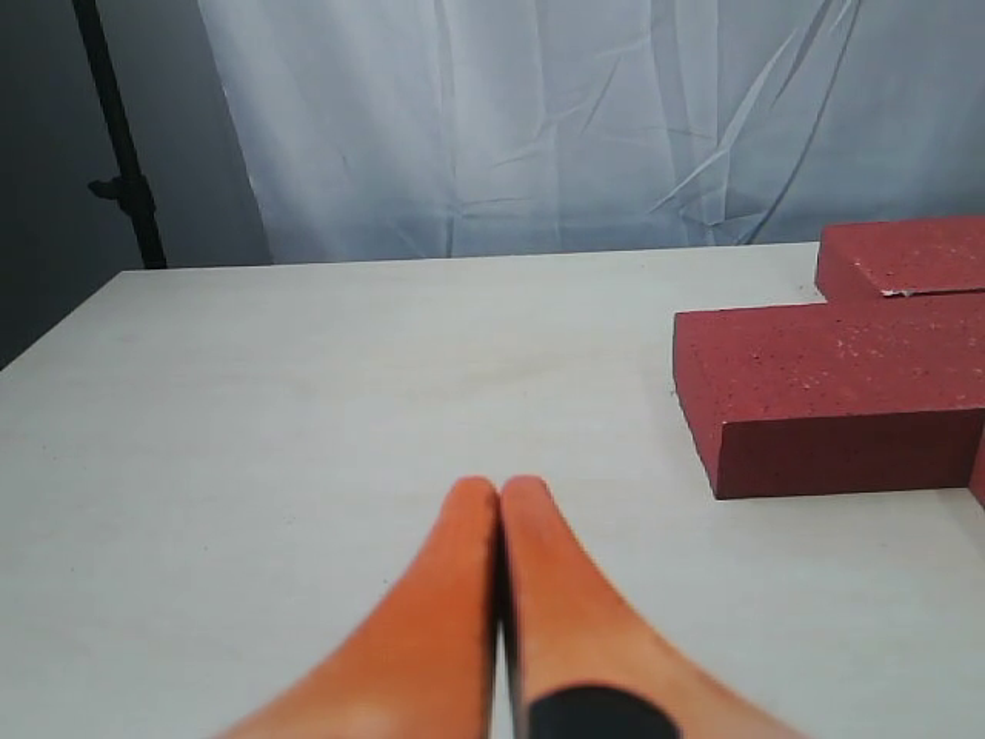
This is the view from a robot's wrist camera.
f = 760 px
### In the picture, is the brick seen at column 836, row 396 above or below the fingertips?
above

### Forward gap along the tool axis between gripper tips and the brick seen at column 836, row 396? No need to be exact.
24 cm

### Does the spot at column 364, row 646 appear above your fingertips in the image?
no

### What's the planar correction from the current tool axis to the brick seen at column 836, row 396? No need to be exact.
17 cm to the right; 9 cm down

